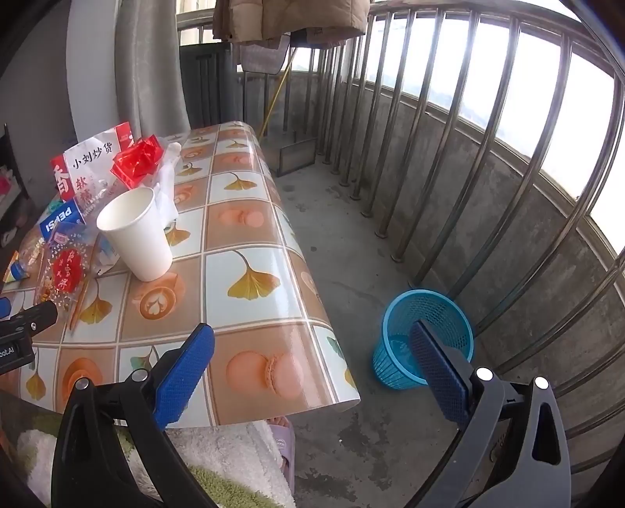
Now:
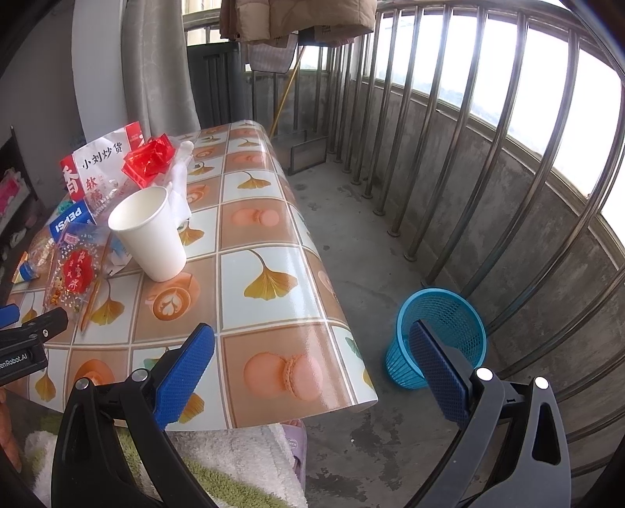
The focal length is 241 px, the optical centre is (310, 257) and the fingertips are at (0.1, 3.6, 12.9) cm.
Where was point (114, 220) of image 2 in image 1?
[102, 220]
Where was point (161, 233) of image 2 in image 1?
[148, 234]
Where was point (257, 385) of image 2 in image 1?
[239, 383]
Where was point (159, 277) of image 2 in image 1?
[146, 277]
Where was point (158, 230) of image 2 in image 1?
[145, 230]
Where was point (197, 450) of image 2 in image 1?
[183, 448]
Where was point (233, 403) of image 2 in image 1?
[216, 401]
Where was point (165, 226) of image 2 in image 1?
[152, 226]
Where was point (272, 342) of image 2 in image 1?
[255, 341]
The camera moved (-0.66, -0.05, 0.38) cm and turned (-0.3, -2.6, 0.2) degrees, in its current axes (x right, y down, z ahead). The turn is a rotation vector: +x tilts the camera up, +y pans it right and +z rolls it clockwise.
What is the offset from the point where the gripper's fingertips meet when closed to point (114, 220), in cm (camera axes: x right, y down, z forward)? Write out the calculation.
Same point in image 1: (102, 220)
Lens distortion: too large to triangulate
Depth ≈ 17.9 cm
Right of the camera ≈ -19.6 cm
Down from the camera ≈ -3.7 cm
Offset = (right, down, depth) - fingertips = (-19.6, -3.7, 17.9) - (0.1, 3.6, 12.9) = (-19.7, -7.3, 5.0) cm
If I closed now, would that point be between the fingertips? no
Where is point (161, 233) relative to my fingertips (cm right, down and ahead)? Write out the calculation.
Same point in image 1: (148, 234)
Lens distortion: too large to triangulate
Depth ≈ 19.1 cm
Right of the camera ≈ -13.7 cm
Down from the camera ≈ -2.2 cm
Offset = (right, down, depth) - fingertips = (-13.7, -2.2, 19.1) - (0.1, 3.6, 12.9) = (-13.8, -5.8, 6.2) cm
If I closed now, would that point be between the fingertips? no
